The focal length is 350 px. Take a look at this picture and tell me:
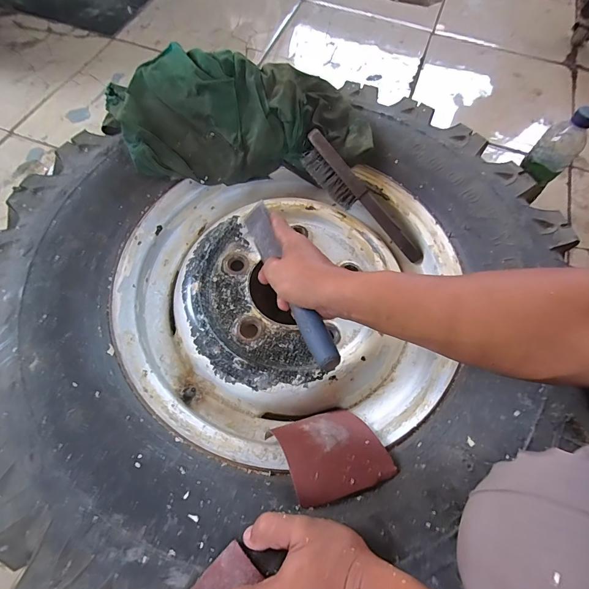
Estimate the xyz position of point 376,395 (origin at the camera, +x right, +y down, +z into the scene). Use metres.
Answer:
(0.103, 0.126, 0.438)

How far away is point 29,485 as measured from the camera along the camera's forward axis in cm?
31.4

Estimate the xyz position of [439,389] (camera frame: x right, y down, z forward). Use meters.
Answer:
(0.164, 0.108, 0.398)

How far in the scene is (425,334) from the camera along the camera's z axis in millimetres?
305

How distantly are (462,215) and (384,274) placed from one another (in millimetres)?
233

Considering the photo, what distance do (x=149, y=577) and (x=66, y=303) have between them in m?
0.281

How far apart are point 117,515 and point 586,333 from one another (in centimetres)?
40.1

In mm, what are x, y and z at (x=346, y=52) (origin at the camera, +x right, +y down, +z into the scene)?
(141, -658, 957)

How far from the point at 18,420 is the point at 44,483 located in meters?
0.066

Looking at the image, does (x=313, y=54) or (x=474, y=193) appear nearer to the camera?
(x=474, y=193)

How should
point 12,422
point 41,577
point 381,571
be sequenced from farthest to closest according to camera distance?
point 12,422, point 41,577, point 381,571

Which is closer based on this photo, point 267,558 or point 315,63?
point 267,558

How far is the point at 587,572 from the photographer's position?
16.5 cm

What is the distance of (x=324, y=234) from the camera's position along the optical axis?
1.700 feet

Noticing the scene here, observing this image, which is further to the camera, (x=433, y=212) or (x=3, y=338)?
(x=433, y=212)

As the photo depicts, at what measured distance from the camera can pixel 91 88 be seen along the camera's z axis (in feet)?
2.810

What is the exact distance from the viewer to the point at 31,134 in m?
0.779

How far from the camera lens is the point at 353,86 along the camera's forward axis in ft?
1.950

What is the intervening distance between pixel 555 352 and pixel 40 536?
0.458 metres

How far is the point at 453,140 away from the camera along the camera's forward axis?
530 mm

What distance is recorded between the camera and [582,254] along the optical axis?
2.340ft

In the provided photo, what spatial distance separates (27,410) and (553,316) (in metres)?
0.462

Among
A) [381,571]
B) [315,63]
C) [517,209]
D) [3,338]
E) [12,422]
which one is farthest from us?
[315,63]
